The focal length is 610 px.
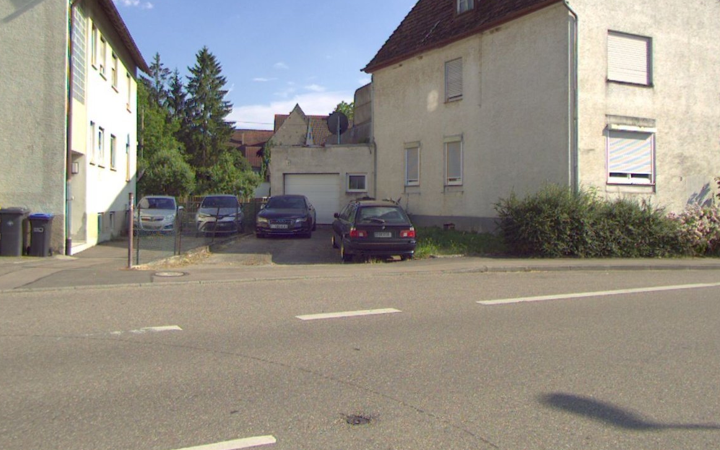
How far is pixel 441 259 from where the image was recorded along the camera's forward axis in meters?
13.4

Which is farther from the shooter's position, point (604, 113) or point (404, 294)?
point (604, 113)

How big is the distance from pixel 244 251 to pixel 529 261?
7.00 m

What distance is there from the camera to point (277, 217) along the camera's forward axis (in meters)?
20.3

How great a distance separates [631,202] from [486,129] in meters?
4.94

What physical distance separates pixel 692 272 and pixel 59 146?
45.5ft

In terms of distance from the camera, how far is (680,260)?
14.5 metres

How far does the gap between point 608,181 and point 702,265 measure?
4.23 metres

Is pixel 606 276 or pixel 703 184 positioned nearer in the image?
pixel 606 276

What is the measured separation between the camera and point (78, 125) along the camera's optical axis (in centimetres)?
1577

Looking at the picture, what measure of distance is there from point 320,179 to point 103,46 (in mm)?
10425

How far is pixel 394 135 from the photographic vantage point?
23.9 metres

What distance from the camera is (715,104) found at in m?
20.3

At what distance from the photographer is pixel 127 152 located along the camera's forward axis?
24.0 metres

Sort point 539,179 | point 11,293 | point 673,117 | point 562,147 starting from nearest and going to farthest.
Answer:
point 11,293, point 539,179, point 562,147, point 673,117

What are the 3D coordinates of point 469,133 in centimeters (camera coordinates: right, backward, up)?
(353, -2014, 288)

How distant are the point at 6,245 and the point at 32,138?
2.45 metres

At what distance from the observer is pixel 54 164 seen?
13687mm

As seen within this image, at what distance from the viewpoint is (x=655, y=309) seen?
8.43 meters

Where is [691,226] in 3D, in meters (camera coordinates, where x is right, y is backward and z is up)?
(8.33, -16.26, 0.00)

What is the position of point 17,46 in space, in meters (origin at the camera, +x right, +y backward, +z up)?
(-7.98, -13.34, 3.97)

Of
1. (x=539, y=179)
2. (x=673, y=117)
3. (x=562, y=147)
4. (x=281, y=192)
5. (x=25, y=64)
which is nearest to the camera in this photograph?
(x=25, y=64)

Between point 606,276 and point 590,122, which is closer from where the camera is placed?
point 606,276
